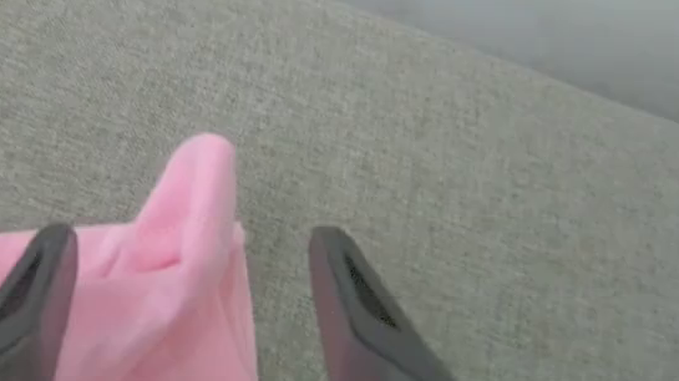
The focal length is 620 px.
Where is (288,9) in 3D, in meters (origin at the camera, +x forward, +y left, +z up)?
(0.162, 0.013, 0.047)

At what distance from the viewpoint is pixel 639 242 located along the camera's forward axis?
0.489ft

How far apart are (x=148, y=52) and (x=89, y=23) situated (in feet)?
0.06

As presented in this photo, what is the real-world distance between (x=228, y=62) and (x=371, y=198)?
48mm

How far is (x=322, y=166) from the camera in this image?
13.9 cm

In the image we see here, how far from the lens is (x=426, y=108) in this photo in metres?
0.15

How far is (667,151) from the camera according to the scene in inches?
6.56

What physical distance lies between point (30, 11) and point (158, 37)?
3.3cm

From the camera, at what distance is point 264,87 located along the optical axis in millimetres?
147

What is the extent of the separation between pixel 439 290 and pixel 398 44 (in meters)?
0.07

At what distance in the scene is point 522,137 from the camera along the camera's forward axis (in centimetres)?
15.7

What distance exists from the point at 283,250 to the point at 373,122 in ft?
0.13

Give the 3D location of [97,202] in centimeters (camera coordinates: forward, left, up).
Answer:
(12.3, 5.1, -0.2)

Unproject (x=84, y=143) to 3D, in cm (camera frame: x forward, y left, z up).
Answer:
(12.8, 5.6, 1.1)

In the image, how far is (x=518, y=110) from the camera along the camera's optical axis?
0.16 m

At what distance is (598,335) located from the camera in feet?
0.44

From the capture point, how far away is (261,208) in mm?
131

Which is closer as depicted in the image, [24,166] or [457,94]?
[24,166]

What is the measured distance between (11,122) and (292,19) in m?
0.07
